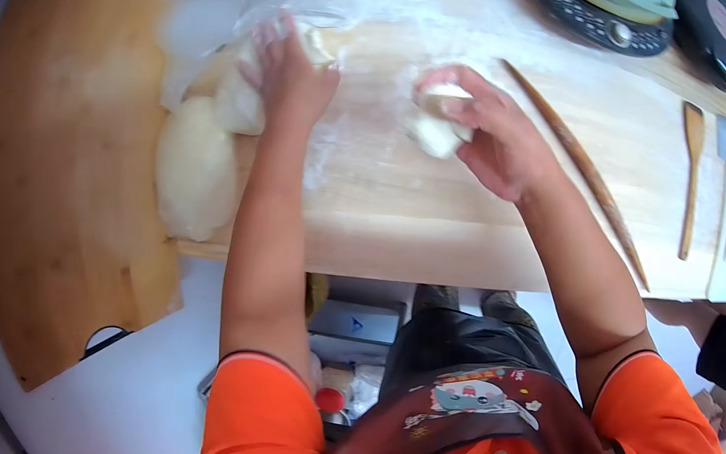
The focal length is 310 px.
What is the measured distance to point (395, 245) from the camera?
440 millimetres

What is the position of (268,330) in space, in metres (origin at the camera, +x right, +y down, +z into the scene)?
(-0.095, 0.100, 0.285)

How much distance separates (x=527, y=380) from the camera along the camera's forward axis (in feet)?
0.85

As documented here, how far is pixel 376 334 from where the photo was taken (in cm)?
119.0

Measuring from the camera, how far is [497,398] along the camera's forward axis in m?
0.25

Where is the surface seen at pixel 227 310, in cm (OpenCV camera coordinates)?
(-14.0, 8.3, 28.9)

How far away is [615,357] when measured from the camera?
21.7 centimetres

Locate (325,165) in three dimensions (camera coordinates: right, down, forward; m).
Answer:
(-0.054, -0.087, 0.434)

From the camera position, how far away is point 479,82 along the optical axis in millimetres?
224

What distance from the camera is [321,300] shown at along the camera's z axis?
1.07m

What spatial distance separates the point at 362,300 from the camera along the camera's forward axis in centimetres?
128.4

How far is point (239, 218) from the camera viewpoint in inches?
12.52

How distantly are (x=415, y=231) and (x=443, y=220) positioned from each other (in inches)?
1.73

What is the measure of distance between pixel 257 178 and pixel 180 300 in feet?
1.21
